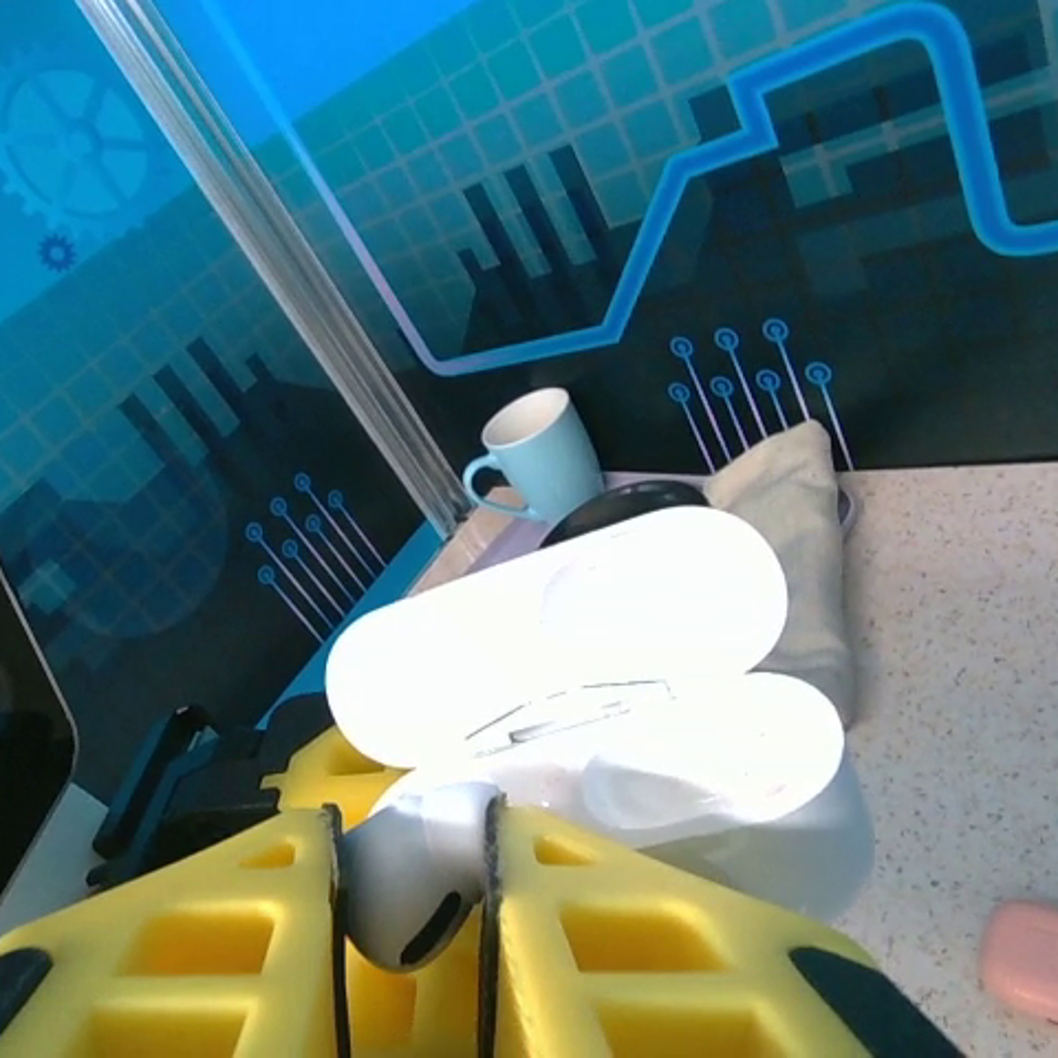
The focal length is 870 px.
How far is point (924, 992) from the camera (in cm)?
36.0
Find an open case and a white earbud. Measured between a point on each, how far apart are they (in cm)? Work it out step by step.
Open case: pixel (620, 684), depth: about 10.4 cm
White earbud: pixel (404, 887), depth: about 8.0 cm
Gap in the image plane: about 3.0 cm
Depth gap = 10.4 - 8.0 = 2.4 cm
Distance = sqrt(gap in the image plane^2 + depth gap^2) = sqrt(3.0^2 + 2.4^2) = 3.8 cm
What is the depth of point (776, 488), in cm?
60.4
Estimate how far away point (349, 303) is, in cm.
85.5
